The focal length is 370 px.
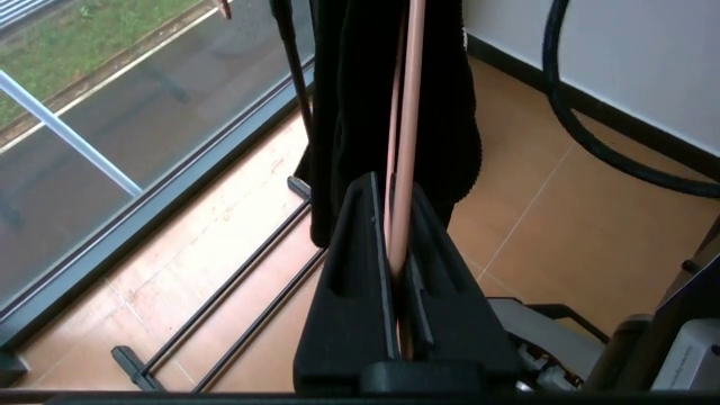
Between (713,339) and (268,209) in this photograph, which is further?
(268,209)

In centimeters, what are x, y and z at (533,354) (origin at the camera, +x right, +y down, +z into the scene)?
(44.4, 38.0, 90.8)

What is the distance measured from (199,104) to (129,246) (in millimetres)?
546

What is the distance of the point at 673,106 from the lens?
1.27m

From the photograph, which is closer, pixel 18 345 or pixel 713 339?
pixel 713 339

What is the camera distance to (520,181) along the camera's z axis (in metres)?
1.35

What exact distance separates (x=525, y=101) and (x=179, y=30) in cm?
131.8

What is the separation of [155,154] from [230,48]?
1.438ft

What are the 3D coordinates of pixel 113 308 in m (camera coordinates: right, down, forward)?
(-0.779, 0.337, 1.160)

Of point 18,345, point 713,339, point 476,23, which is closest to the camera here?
point 713,339

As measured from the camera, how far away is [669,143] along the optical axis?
4.425 ft

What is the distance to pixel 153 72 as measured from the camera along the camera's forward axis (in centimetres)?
105.0

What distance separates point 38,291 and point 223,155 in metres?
0.72

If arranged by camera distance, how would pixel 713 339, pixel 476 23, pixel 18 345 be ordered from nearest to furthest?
pixel 713 339, pixel 18 345, pixel 476 23

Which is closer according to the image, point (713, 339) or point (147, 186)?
point (713, 339)

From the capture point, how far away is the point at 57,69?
0.85m

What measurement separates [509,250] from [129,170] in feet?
4.22

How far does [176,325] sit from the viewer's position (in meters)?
1.13

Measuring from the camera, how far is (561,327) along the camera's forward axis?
86.9 cm

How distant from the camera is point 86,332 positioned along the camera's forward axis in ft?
3.70

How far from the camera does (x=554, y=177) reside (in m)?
1.36

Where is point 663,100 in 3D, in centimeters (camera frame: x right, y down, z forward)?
(109.1, -36.6, 128.3)

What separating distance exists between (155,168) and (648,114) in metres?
1.81
